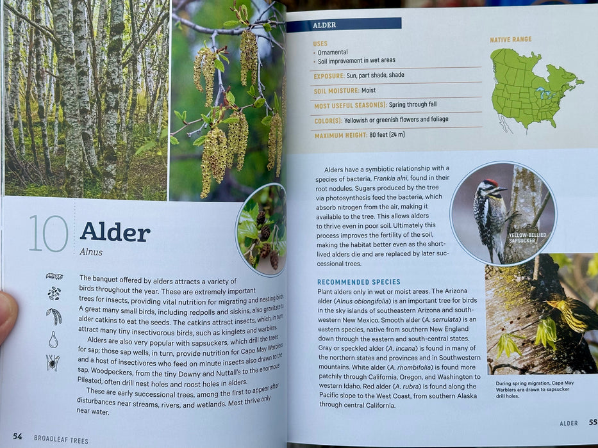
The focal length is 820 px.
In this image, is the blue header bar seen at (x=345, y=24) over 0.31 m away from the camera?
yes
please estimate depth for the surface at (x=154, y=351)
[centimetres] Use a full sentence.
The depth of the surface at (x=154, y=351) is 39.4 cm.
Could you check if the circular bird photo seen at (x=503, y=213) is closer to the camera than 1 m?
yes
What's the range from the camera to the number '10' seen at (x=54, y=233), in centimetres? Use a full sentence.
The number '10' seen at (x=54, y=233) appears at a camera distance of 40.0 cm.
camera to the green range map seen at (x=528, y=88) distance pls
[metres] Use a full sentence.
The distance between the lens and the green range map seen at (x=528, y=88) is 0.417 m.
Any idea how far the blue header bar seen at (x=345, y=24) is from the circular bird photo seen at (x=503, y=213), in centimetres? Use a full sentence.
The distance of the blue header bar seen at (x=345, y=24) from the circular bird photo seen at (x=503, y=213) is about 12.5 cm.
